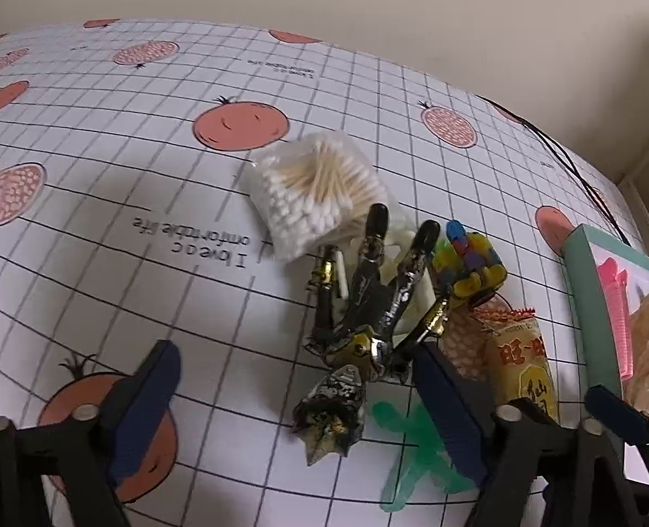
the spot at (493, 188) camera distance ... 0.256 meters
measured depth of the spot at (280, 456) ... 0.122 meters
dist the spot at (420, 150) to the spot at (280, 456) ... 0.239 meters
